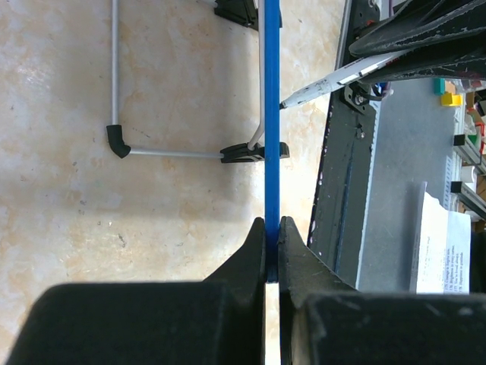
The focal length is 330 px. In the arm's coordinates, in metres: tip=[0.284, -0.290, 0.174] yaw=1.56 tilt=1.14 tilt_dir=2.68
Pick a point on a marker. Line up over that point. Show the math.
Marker: at (355, 70)
Where the gripper would land: (140, 219)
Error right in the image ≈ 0.053 m
Error up in the image ≈ 0.087 m
Image right, in the arm's axes = (cos(yaw), sin(yaw)) = (cos(1.56), sin(1.56)) = (0.011, 1.000)
Image up, in the arm's axes = (-sin(yaw), cos(yaw)) = (-1.000, 0.011)
Move = error right × image right + error up × image up = 0.053 × (0.011, 1.000) + 0.087 × (-1.000, 0.011) = (-0.086, 0.054) m
New position = tip + move = (0.284, -0.290) + (-0.086, 0.054) = (0.198, -0.236) m
Distance to move = √((-0.086)² + 0.054²) = 0.102 m
Lined up before moving (within 0.02 m)? 0.102 ≥ 0.02, so no
